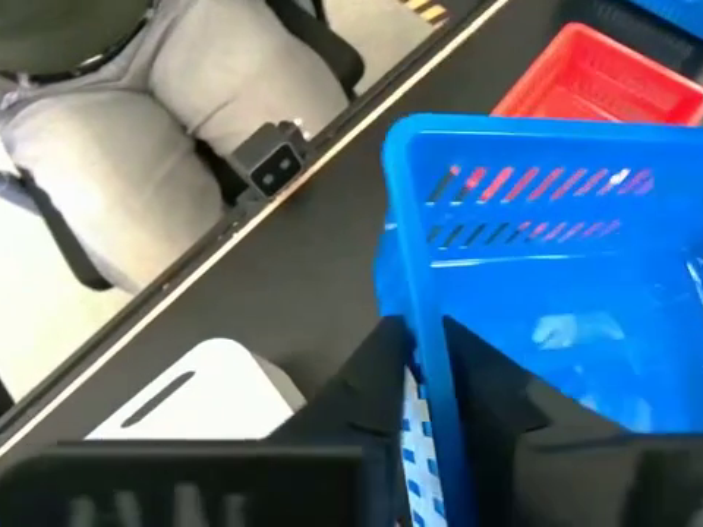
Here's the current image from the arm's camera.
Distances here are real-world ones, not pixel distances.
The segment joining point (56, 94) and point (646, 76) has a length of 72 centimetres.
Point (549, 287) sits 16 centimetres from the camera.
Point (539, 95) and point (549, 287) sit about 27 centimetres from each other.
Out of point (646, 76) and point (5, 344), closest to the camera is point (646, 76).
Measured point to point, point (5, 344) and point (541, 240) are 143 centimetres apart.
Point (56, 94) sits 68 centimetres from the camera.
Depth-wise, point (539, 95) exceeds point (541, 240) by 22 centimetres.
